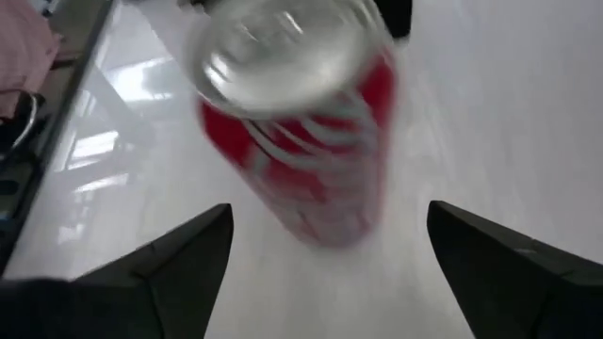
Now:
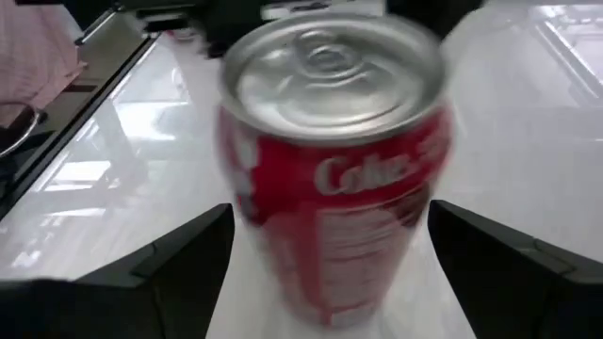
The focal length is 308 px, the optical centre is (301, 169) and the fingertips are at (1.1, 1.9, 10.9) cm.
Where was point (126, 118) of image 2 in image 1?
[119, 84]
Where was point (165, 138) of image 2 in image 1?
[161, 98]
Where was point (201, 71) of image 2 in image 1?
[174, 22]
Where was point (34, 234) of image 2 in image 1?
[71, 210]
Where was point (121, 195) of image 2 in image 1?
[136, 160]
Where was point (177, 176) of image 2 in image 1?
[183, 134]
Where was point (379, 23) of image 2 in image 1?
out of view
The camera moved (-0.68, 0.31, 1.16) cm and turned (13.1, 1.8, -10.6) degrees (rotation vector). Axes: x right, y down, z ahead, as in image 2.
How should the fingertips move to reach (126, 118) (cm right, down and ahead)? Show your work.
Match in image 1: (119, 84)
Lens distortion: small
Corrected for the turn = (119, 84) rotated by (-13.1, -1.8, 10.6) degrees = (127, 124)
Shift in y = 124 - 118 = 6 px, too small to triangulate
Depth ≈ 27.5 cm
Right of the camera ≈ -15.8 cm
Down from the camera ≈ -4.6 cm
From the fingertips = (right, down, depth) - fingertips = (-15.8, -4.6, 27.5) - (1.1, 1.9, 10.9) = (-16.9, -6.5, 16.6) cm
Between the fingers? no
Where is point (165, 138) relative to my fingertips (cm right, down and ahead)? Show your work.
Match in image 1: (161, 98)
Lens distortion: small
Corrected for the turn = (161, 98) rotated by (-13.1, -1.8, 10.6) degrees = (163, 144)
Shift in y = 144 - 138 = 6 px, too small to triangulate
Depth ≈ 25.1 cm
Right of the camera = (x - centre x) · depth / focal length = (165 - 301) · 25.1 / 308 = -11.1 cm
Down from the camera = (y - centre y) · depth / focal length = (138 - 169) · 25.1 / 308 = -2.5 cm
From the fingertips = (right, down, depth) - fingertips = (-11.1, -2.5, 25.1) - (1.1, 1.9, 10.9) = (-12.2, -4.4, 14.2) cm
Between the fingers? no
